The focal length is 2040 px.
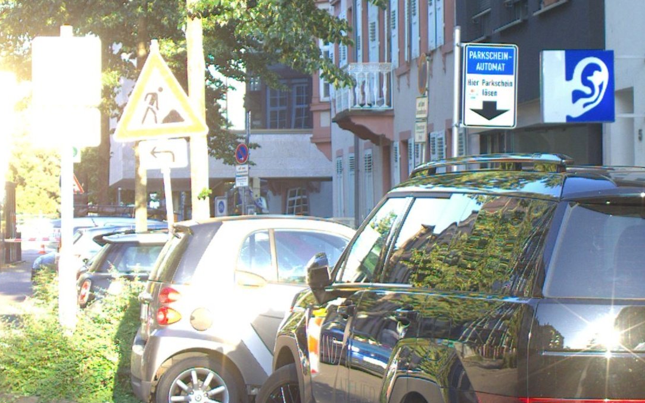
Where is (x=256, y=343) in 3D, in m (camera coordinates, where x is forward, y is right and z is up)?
(14.11, -0.45, -0.98)

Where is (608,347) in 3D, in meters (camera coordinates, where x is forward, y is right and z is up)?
(7.30, 1.01, -0.52)

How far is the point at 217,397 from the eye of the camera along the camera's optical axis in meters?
14.1

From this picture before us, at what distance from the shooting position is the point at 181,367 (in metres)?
14.3

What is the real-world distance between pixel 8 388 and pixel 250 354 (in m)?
4.41

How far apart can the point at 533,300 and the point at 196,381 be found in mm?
7029

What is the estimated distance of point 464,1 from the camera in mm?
35254

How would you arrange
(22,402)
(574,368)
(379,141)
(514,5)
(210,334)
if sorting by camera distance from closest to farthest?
(574,368), (210,334), (22,402), (514,5), (379,141)

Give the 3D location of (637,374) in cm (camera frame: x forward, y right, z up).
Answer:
(719, 110, -60)

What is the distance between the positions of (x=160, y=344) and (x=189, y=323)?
3.56 ft

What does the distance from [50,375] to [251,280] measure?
395 centimetres

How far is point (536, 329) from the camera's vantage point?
7.18 metres

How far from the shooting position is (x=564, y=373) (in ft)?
23.5

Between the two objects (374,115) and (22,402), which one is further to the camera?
(374,115)

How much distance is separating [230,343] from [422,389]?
5.83 meters

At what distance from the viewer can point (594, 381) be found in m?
7.16

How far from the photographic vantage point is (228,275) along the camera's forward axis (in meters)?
14.2

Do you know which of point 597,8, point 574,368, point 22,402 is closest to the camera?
point 574,368

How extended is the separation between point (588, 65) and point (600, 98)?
38 cm

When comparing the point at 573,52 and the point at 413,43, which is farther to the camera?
the point at 413,43

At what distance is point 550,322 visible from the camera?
7176 mm

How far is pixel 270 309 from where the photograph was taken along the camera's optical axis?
14194 mm

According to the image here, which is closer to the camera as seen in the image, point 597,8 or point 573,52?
point 573,52
